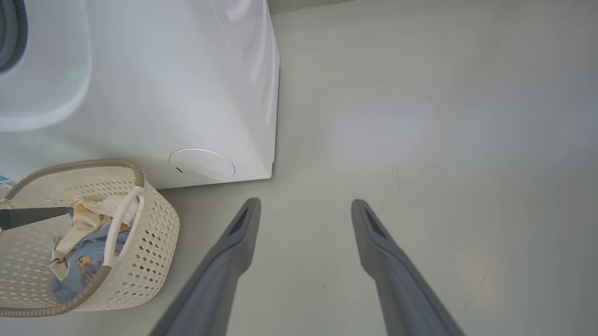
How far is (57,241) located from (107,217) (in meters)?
0.12

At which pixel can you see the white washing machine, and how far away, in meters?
(186, 93), 0.257 meters

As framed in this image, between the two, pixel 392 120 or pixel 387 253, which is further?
pixel 392 120

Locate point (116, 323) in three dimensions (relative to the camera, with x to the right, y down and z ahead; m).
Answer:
(-0.279, 0.239, 0.339)

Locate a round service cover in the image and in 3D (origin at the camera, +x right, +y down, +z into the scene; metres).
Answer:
[202,165], at (-0.157, -0.003, 0.380)

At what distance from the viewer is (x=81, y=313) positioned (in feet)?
1.17

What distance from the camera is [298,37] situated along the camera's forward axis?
719 mm

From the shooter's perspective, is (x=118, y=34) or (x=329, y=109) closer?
(x=118, y=34)

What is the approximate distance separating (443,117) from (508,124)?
0.11m

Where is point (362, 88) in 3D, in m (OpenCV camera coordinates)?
(0.151, -0.186, 0.538)

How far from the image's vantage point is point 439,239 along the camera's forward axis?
0.33 meters

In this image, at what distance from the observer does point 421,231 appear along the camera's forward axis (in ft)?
1.11

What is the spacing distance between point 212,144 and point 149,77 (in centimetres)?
11.8

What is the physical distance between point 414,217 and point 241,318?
290 mm

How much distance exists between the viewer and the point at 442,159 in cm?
39.9

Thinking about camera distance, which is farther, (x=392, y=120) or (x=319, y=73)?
(x=319, y=73)

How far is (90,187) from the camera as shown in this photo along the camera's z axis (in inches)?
15.74

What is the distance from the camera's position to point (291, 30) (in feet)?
2.47

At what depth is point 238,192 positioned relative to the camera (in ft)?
1.43
